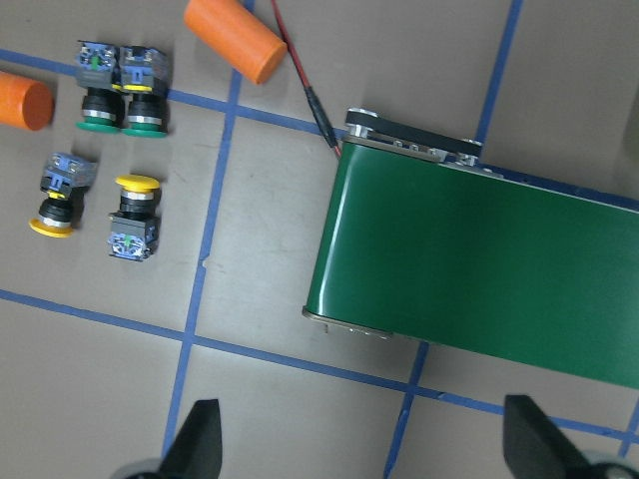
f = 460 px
Which way should the end effector shift to line up with the plain orange cylinder at (25, 97), left or right? Format: JSON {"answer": "left"}
